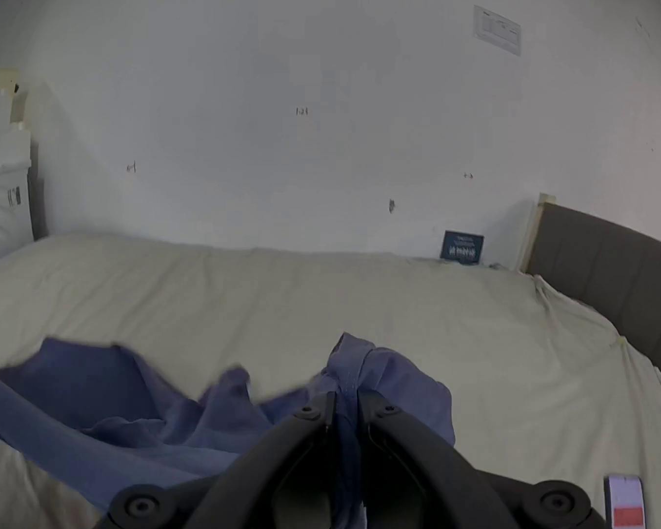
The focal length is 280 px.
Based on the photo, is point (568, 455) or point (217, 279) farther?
point (217, 279)

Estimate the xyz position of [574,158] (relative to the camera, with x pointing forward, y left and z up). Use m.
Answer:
(0.848, -1.067, 0.486)

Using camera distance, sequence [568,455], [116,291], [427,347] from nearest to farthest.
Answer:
[568,455]
[427,347]
[116,291]

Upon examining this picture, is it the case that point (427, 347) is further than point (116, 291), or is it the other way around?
point (116, 291)

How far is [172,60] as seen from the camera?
0.714 metres

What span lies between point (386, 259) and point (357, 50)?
711mm

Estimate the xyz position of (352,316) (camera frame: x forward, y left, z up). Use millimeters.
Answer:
(526, -43, -101)

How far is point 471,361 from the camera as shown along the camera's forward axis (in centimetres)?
40.6

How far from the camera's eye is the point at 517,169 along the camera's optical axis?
87.8 centimetres

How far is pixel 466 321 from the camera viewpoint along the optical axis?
1.744 ft

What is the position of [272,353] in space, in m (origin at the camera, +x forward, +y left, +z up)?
(0.403, 0.089, -0.134)

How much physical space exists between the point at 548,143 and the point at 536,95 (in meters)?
0.206

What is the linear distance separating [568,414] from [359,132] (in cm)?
91.0

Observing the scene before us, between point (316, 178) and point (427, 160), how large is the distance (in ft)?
1.263

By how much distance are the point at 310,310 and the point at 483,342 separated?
34.1 centimetres

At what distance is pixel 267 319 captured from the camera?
488mm

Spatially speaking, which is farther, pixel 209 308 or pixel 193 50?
pixel 193 50

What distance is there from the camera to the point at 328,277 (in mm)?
703

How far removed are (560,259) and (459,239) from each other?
387mm

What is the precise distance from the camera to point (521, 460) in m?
0.223

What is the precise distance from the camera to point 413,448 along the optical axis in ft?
0.198

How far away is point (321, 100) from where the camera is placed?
80.2 centimetres

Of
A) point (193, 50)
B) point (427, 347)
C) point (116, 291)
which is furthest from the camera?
point (193, 50)
